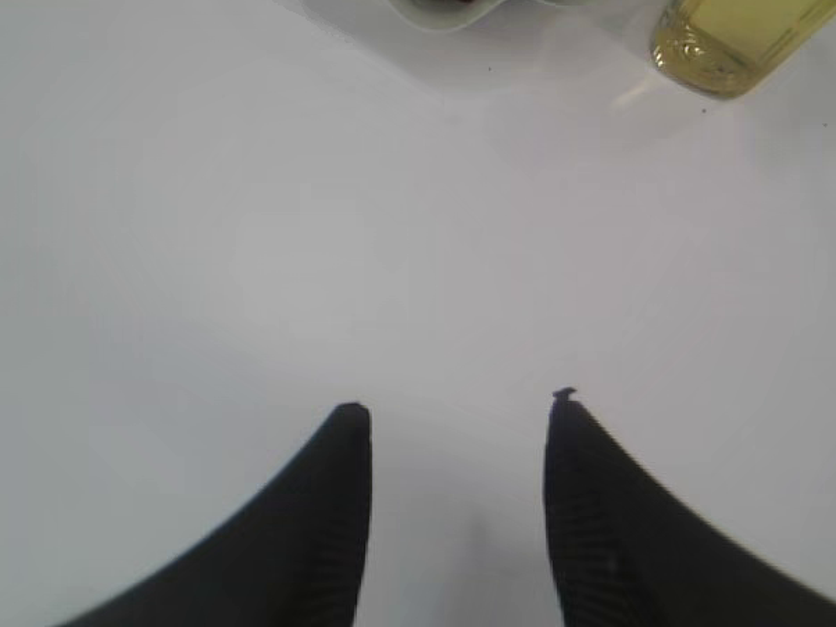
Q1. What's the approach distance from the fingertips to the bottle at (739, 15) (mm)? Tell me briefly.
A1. Still 234 mm.

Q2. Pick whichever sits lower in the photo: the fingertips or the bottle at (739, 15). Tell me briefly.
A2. In the photo, the fingertips appear lower than the bottle at (739, 15).

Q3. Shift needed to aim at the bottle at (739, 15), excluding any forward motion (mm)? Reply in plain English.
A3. Needs 130 mm to the right and 69 mm up to point at the bottle at (739, 15).

